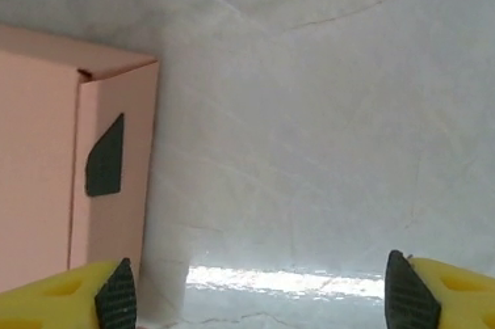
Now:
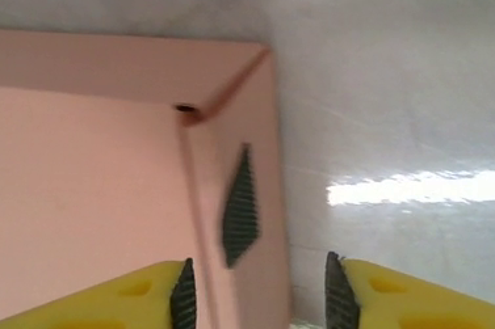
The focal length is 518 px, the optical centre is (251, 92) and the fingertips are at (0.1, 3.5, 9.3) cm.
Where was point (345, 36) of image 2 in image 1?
[241, 56]
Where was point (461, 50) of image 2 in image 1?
[316, 76]
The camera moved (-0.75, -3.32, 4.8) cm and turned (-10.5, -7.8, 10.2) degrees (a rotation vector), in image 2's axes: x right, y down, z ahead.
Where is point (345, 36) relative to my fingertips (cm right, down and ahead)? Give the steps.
Same point in image 1: (241, 56)
Lens distortion: small
Without the rotation = (241, 56) rotated by (10.5, 7.8, -10.2) degrees = (297, -46)
Disparity in y = -46 − 36 = -82 px
Pixels from centre = -46 − 92 = -138 px
Depth = (focal length × move down − pixels from centre × move ahead) ÷ disparity = (518 × (-3.32) − (-138) × 4.8) ÷ (-82) = (-1719.76 − (-662.4)) ÷ (-82) = -1057.36 ÷ (-82) = 12.9 cm
Right of the camera = (x − centre x) × depth ÷ focal length = (345 − 251) × 12.9 ÷ 518 = 2.3 cm
Down from the camera = (y − centre y) × depth ÷ focal length = (36 − 92) × 12.9 ÷ 518 = -1.4 cm
From the fingertips = (right, down, depth) − fingertips = (2.3, -1.4, 12.9) − (0.1, 3.5, 9.3) = (2.2, -4.9, 3.6) cm
Between the fingers? no
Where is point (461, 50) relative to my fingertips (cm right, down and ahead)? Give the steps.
Same point in image 1: (316, 76)
Lens distortion: small
Without the rotation = (316, 76) rotated by (10.5, 7.8, -10.2) degrees = (379, -41)
Disparity in y = -41 − 50 = -91 px
Pixels from centre = -41 − 92 = -133 px
Depth = (focal length × move down − pixels from centre × move ahead) ÷ disparity = (518 × (-3.32) − (-133) × 4.8) ÷ (-91) = (-1719.76 − (-638.4)) ÷ (-91) = -1081.36 ÷ (-91) = 11.9 cm
Right of the camera = (x − centre x) × depth ÷ focal length = (461 − 251) × 11.9 ÷ 518 = 4.8 cm
Down from the camera = (y − centre y) × depth ÷ focal length = (50 − 92) × 11.9 ÷ 518 = -1.0 cm
From the fingertips = (right, down, depth) − fingertips = (4.8, -1.0, 11.9) − (0.1, 3.5, 9.3) = (4.7, -4.5, 2.6) cm
Between the fingers? no
